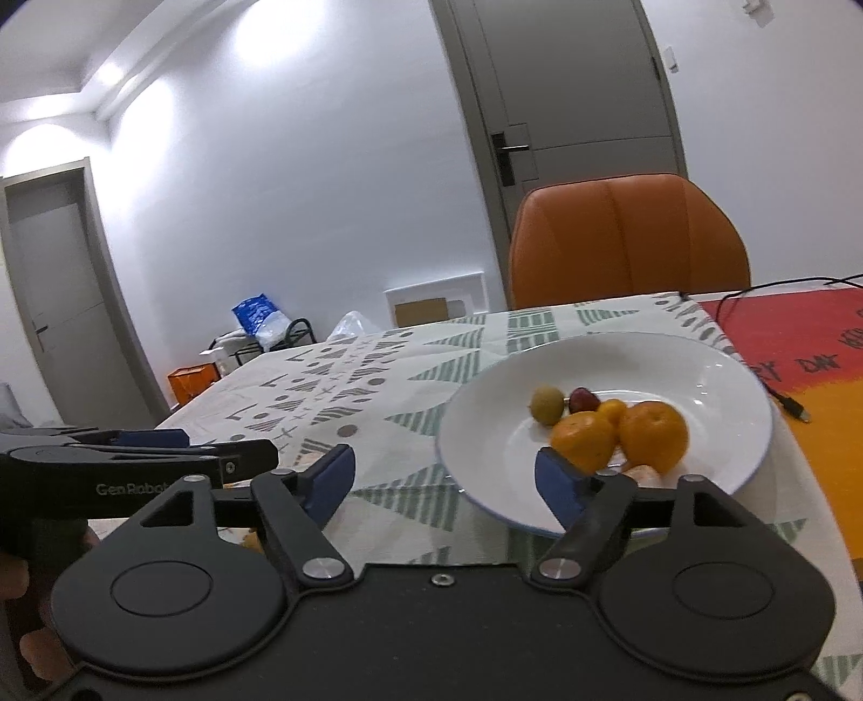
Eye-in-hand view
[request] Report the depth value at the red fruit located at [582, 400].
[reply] 25.7 cm.
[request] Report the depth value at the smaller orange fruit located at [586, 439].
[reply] 20.5 cm.
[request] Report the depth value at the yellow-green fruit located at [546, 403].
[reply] 26.7 cm.
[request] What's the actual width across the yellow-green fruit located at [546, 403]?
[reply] 2.3 cm.
